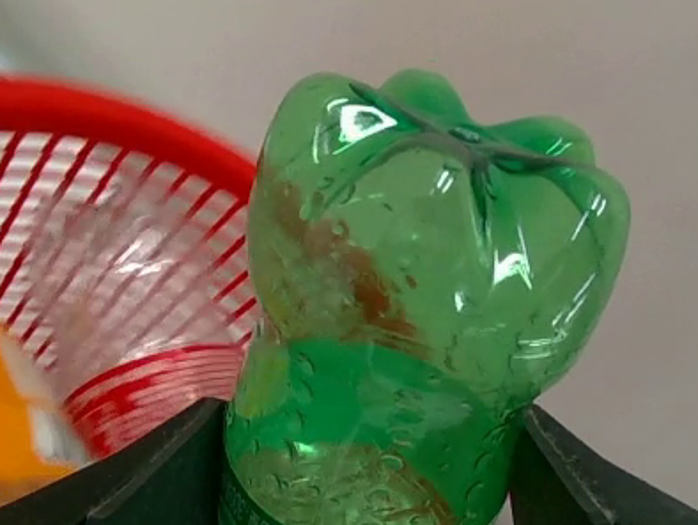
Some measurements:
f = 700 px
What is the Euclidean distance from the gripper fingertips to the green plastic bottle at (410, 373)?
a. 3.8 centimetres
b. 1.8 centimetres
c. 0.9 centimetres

a

